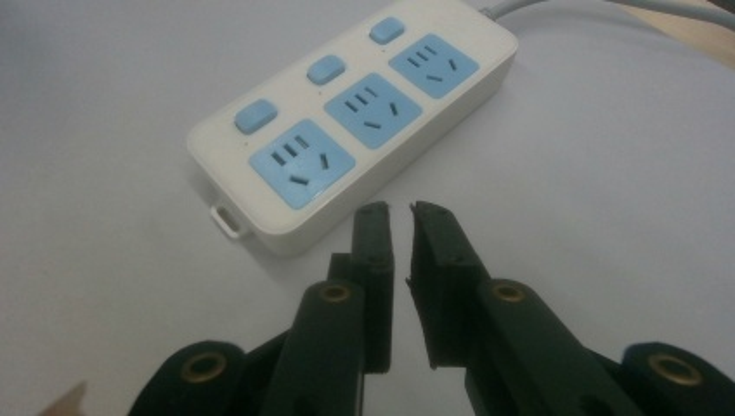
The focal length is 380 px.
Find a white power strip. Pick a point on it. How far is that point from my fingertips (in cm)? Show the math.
Where the fingertips would meet: at (396, 229), depth: about 11.2 cm
White power strip: at (302, 148), depth: about 16.4 cm
Ahead = object depth - fingertip depth = 16.4 - 11.2 = 5.2 cm
Right of the fingertips: about -3.7 cm
Down from the fingertips: about -3.2 cm
Distance = sqrt(ahead^2 + right^2 + down^2) = sqrt(5.2^2 + (-3.7)^2 + (-3.2)^2) = 7.1 cm
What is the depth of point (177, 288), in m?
0.17
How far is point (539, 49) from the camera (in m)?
0.24
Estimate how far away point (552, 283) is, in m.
0.17
